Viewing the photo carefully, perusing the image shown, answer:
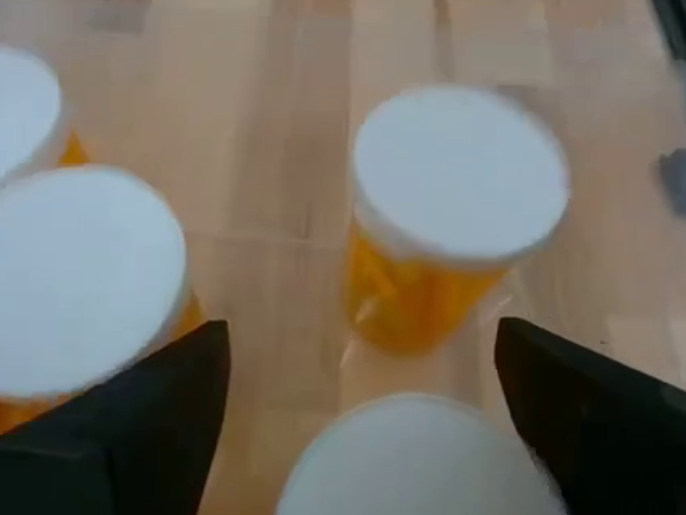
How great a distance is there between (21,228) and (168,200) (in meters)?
0.094

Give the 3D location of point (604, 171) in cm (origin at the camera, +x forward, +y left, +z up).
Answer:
(20.2, -9.9, 3.3)

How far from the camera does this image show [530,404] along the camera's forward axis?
0.092 m

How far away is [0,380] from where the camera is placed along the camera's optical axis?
77mm

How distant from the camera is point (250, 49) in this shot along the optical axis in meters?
0.219

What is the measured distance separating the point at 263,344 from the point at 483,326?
7.0 centimetres

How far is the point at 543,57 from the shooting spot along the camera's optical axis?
0.229 m

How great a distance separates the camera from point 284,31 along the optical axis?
0.226m

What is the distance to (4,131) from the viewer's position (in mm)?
102

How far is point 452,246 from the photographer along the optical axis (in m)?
0.098

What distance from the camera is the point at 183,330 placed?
95mm

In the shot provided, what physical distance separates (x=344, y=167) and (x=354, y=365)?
0.075 meters

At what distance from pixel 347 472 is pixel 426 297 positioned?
0.051m

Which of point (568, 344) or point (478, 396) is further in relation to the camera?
point (478, 396)

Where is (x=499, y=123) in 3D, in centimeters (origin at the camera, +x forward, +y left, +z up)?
(11.3, -3.3, 2.9)

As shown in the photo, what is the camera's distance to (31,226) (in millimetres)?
90

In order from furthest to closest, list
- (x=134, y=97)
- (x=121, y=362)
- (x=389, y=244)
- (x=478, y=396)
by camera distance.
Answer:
(x=134, y=97), (x=478, y=396), (x=389, y=244), (x=121, y=362)

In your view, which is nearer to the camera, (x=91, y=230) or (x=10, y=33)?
(x=91, y=230)

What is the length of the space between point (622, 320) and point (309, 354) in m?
0.103

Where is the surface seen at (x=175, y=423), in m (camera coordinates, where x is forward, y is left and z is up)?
(0.077, 0.025, -0.025)

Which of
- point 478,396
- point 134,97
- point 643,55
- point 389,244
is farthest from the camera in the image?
point 643,55

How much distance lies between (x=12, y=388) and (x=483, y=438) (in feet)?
0.236

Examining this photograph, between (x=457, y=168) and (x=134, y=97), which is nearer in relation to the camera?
(x=457, y=168)
